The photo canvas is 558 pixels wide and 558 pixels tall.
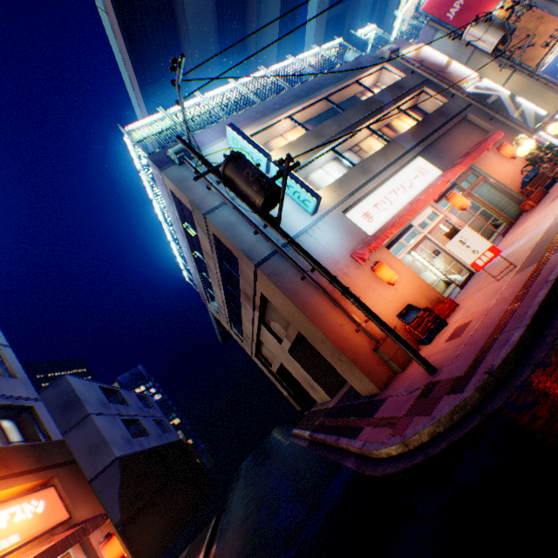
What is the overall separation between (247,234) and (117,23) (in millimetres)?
19593

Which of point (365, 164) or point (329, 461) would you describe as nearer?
point (329, 461)

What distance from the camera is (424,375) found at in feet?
22.2

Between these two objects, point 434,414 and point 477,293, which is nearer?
point 434,414

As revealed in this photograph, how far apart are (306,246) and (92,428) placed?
16.0m

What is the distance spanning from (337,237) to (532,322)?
6.87m

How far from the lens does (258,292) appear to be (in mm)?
11641

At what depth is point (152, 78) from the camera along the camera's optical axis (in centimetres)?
2239

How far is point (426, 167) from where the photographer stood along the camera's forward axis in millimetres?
13664

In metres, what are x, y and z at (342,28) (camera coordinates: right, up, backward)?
(7.04, 27.92, -31.08)

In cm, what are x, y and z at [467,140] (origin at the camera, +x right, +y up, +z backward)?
(1019, 746, -1506)

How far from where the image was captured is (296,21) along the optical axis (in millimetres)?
27859

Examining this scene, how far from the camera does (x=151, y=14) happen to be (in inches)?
762

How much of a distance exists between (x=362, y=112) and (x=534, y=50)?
43.5 feet

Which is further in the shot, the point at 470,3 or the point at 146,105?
the point at 146,105

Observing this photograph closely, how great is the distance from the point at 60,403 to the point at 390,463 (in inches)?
740

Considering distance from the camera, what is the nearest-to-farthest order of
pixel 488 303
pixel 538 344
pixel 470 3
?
pixel 538 344 < pixel 488 303 < pixel 470 3

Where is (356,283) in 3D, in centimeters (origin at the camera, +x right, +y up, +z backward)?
(279, -17, -1009)

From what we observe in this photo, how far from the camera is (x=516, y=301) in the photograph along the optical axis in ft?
19.2

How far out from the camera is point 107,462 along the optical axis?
1519 cm

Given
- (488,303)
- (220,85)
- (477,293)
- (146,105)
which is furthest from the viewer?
(220,85)

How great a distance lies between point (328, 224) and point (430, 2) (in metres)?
21.3

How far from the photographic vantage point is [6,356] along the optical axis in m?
11.7
